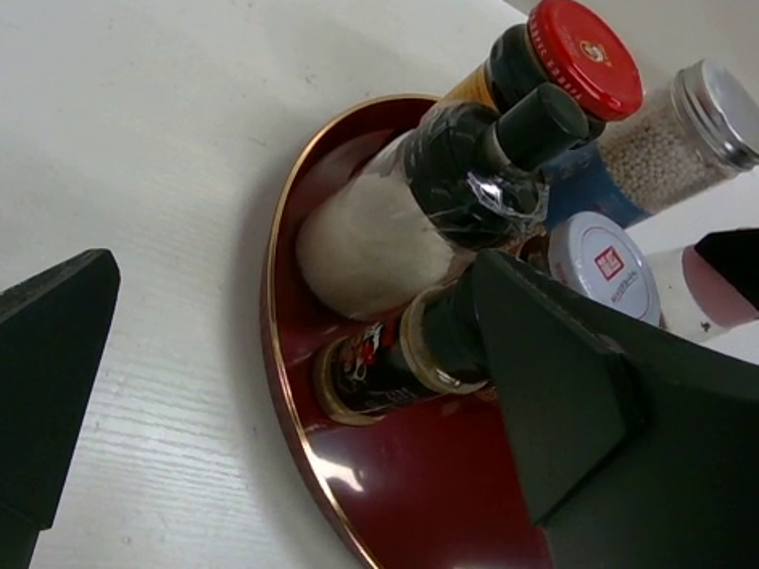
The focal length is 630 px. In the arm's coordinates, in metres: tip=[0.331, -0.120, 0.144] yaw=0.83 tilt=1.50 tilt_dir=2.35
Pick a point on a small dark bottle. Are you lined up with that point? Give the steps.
Small dark bottle: at (405, 355)
Where the gripper would land if it went straight down: (120, 403)
Error right in the picture ≈ 0.083 m
Error up in the picture ≈ 0.013 m
Picture right, in the arm's axes = (cos(yaw), sin(yaw)) = (cos(0.83), sin(0.83)) = (0.675, 0.738)
Picture up, in the arm's axes = (-sin(yaw), cos(yaw)) = (-0.738, 0.675)
Move = error right × picture right + error up × picture up = 0.083 × (0.675, 0.738) + 0.013 × (-0.738, 0.675) = (0.046, 0.070) m
New position = tip + move = (0.331, -0.120) + (0.046, 0.070) = (0.377, -0.050) m
Length of the move = √(0.046² + 0.070²) = 0.084 m
Lined up (within 0.02 m)? 0.084 ≥ 0.02, so no
